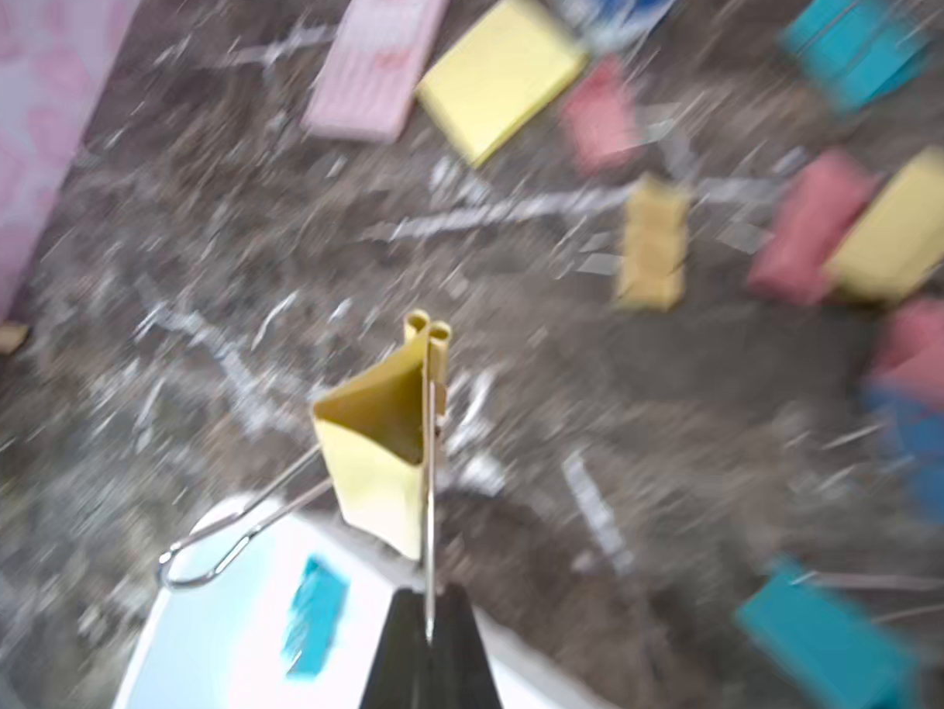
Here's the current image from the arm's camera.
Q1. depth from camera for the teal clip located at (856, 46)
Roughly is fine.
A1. 22 centimetres

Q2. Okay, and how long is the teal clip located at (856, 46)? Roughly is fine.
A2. 5 centimetres

